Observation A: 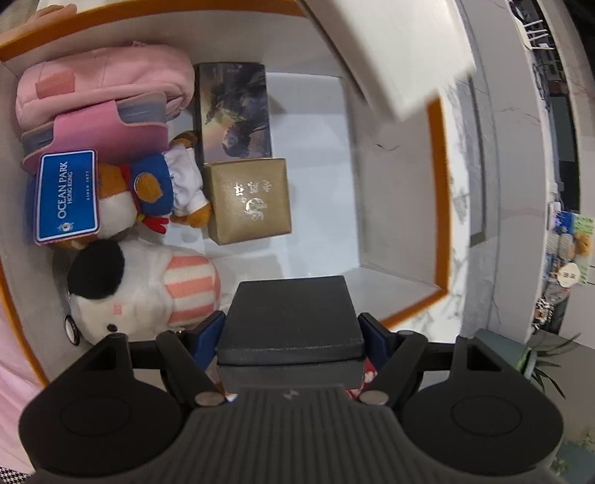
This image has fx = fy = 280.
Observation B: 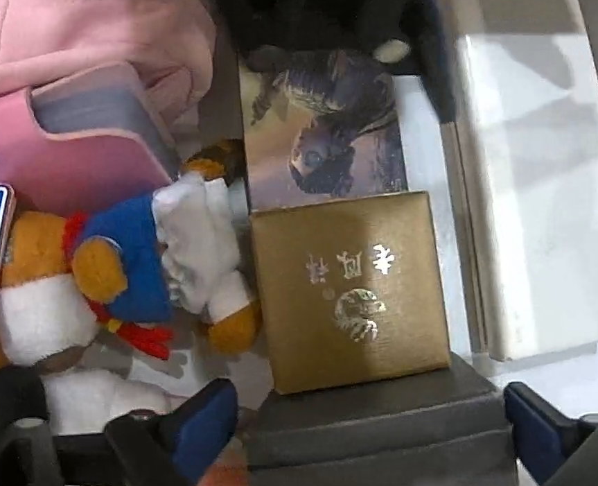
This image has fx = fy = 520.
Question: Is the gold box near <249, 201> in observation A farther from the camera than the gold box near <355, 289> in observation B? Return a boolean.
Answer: True

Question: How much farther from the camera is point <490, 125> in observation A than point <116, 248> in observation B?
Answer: 97.4 cm.

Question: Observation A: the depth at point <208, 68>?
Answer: 19.0 cm.

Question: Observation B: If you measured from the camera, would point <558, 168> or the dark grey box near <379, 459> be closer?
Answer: The dark grey box near <379, 459>.

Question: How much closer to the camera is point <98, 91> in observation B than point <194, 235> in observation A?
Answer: 9.1 cm.

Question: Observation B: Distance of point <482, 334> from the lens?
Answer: 21.2 cm.

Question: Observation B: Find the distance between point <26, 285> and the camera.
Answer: 15.0 cm.

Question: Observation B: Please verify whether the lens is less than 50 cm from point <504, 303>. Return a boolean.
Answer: True

